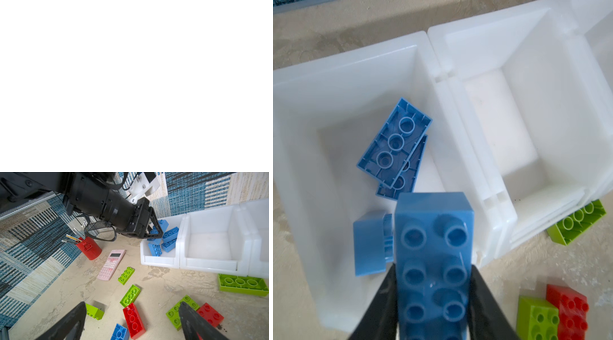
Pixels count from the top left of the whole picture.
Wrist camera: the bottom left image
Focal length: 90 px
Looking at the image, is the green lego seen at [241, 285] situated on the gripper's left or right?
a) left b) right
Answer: b)
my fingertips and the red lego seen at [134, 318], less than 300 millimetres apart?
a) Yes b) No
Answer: a)
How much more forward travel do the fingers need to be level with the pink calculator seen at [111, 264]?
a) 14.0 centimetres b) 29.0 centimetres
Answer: b)
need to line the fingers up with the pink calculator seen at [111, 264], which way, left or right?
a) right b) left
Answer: b)
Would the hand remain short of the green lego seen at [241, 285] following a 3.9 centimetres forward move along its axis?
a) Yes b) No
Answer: a)
